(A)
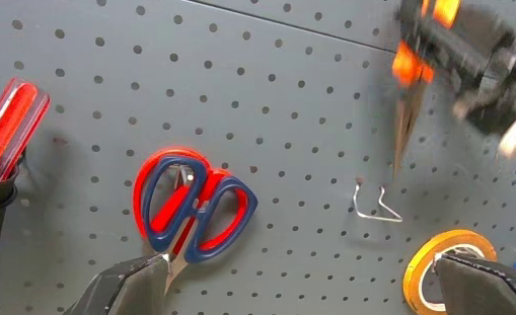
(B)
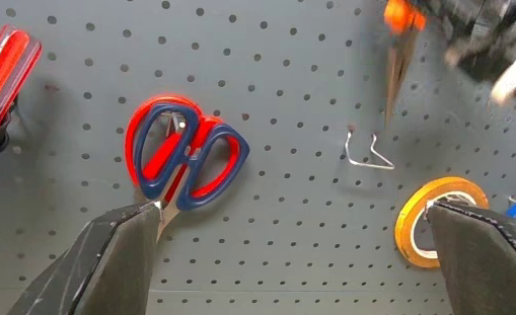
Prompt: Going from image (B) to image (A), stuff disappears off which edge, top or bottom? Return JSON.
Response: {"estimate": "bottom"}

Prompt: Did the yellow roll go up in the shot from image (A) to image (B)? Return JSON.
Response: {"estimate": "yes"}

